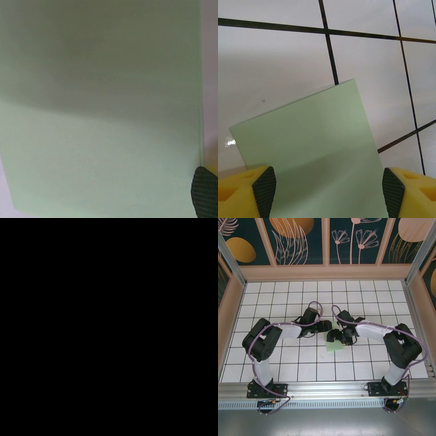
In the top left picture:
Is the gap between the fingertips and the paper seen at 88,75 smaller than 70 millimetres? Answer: yes
